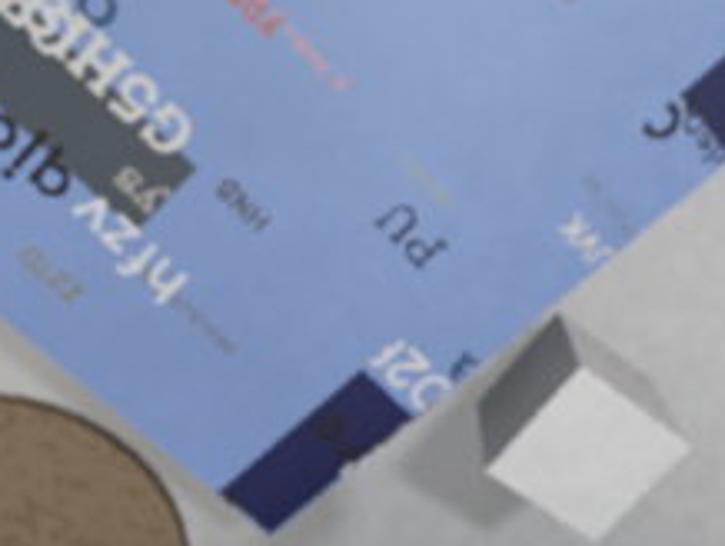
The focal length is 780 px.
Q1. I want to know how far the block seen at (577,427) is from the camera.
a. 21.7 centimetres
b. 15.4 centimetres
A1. b. 15.4 centimetres

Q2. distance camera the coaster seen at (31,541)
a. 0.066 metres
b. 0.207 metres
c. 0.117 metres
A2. b. 0.207 metres

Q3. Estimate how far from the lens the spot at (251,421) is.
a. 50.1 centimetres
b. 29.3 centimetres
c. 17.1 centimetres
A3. c. 17.1 centimetres

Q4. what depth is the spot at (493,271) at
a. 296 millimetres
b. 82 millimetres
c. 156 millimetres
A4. c. 156 millimetres

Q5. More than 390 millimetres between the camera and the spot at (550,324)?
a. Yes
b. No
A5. b. No

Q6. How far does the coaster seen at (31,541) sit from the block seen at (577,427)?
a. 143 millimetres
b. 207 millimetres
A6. a. 143 millimetres

